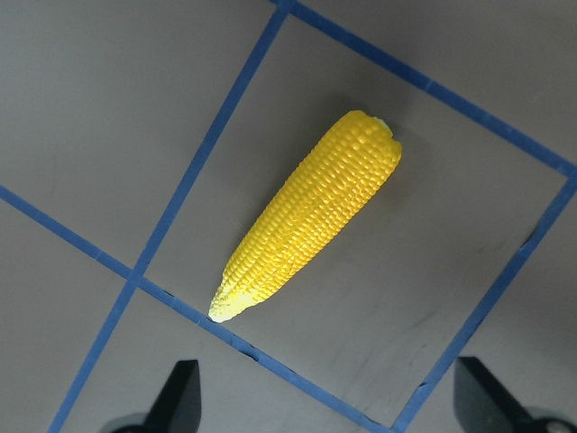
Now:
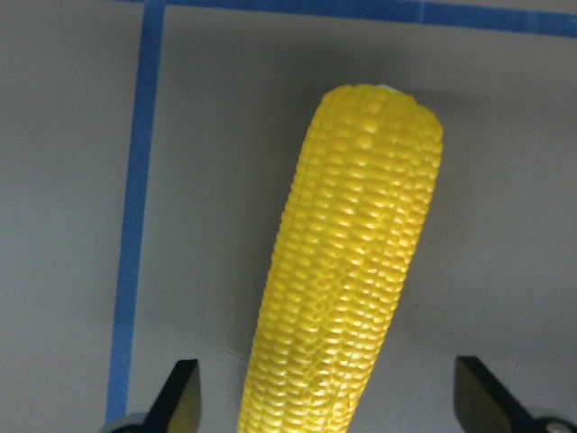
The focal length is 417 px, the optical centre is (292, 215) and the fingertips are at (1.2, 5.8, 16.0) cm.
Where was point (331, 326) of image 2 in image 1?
[299, 226]
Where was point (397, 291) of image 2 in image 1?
[339, 226]
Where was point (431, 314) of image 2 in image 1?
[356, 252]
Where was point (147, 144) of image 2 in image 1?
[243, 89]
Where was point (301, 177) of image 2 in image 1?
[318, 148]
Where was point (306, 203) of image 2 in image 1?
[314, 162]
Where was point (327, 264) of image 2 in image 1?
[311, 196]
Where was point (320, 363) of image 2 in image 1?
[286, 241]
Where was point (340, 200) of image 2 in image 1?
[331, 168]
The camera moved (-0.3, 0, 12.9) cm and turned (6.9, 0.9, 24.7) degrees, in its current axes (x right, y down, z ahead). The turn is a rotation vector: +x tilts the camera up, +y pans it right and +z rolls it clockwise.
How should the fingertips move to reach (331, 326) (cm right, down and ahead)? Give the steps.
Same point in image 1: (299, 226)
Lens distortion: small
Without the rotation = (299, 226) rotated by (-6.9, -0.9, -24.7) degrees = (307, 272)
Parallax in y = 272 - 326 = -54 px
Pixels from centre = 272 - 215 = 57 px
Depth = (focal length * move down - pixels from centre * move ahead) / parallax = (417 * 0 - 57 * 12.9) / (-54) = (0 - 735.3) / (-54) = -735.3 / (-54) = 13.6 cm
Right of the camera = (x - centre x) * depth / focal length = (331 - 292) * 13.6 / 417 = 1.3 cm
Down from the camera = (y - centre y) * depth / focal length = (326 - 215) * 13.6 / 417 = 3.6 cm
Offset = (right, down, depth) - fingertips = (1.3, 3.6, 13.6) - (1.2, 5.8, 16.0) = (0.1, -2.2, -2.4) cm
Is that point where the fingertips would close? no
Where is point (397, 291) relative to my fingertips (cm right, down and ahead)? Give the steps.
Same point in image 1: (339, 226)
Lens distortion: small
Without the rotation = (339, 226) rotated by (-6.9, -0.9, -24.7) degrees = (344, 256)
Parallax in x = 344 - 397 = -53 px
Pixels from centre = 344 - 292 = 52 px
Depth = (focal length * move right - pixels from centre * move ahead) / parallax = (417 * (-0.3) - 52 * 12.9) / (-53) = (-125.1 - 670.8) / (-53) = -795.9 / (-53) = 15.0 cm
Right of the camera = (x - centre x) * depth / focal length = (397 - 292) * 15.0 / 417 = 3.8 cm
Down from the camera = (y - centre y) * depth / focal length = (291 - 215) * 15.0 / 417 = 2.7 cm
Offset = (right, down, depth) - fingertips = (3.8, 2.7, 15.0) - (1.2, 5.8, 16.0) = (2.6, -3.1, -1.0) cm
Is that point where the fingertips would close? no
